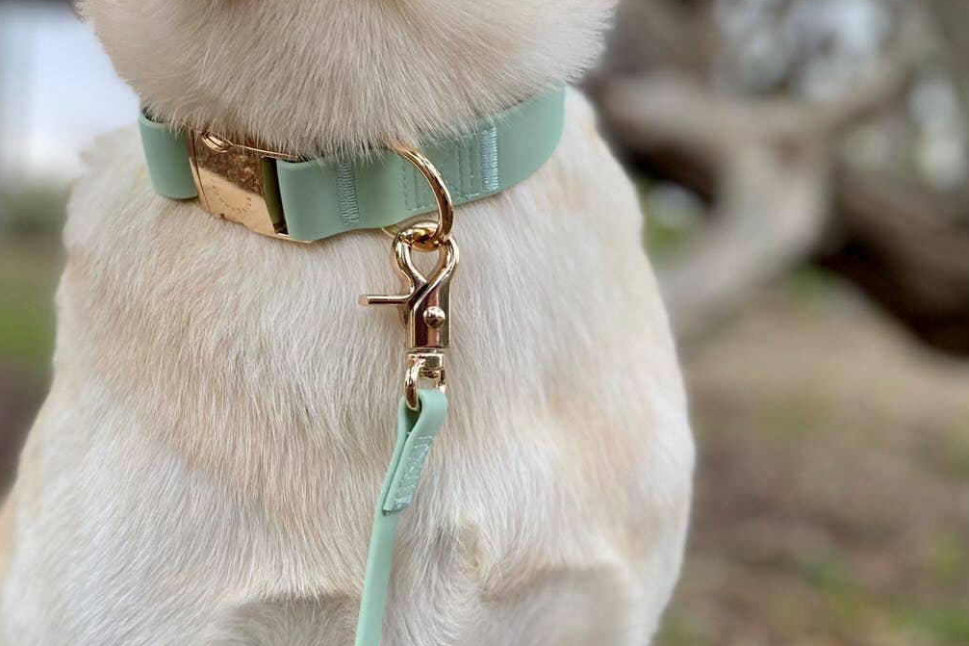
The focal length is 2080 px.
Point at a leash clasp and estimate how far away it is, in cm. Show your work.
Location: (423, 286)
Edges: (415, 406), (423, 156)
Apparent size = √((423 - 415)² + (406 - 156)²) = 250 px
Real size ≈ 7.3 cm
Depth = focal length · real size / apparent size = 2080 · 7.3 / 250 = 60.7 cm
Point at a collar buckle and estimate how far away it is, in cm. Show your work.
Location: (240, 182)
Edges: (189, 133), (289, 234)
Apparent size = √((289 - 189)² + (234 - 133)²) = 142 px
Real size ≈ 4.4 cm
Depth = focal length · real size / apparent size = 2080 · 4.4 / 142 = 64.5 cm
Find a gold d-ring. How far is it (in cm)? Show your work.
Location: (437, 193)
Edges: (408, 143), (446, 241)
Apparent size = √((446 - 408)² + (241 - 143)²) = 105 px
Real size ≈ 3.1 cm
Depth = focal length · real size / apparent size = 2080 · 3.1 / 105 = 61.4 cm
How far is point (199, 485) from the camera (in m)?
0.64
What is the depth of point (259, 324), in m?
0.65
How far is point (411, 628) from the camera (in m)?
0.64
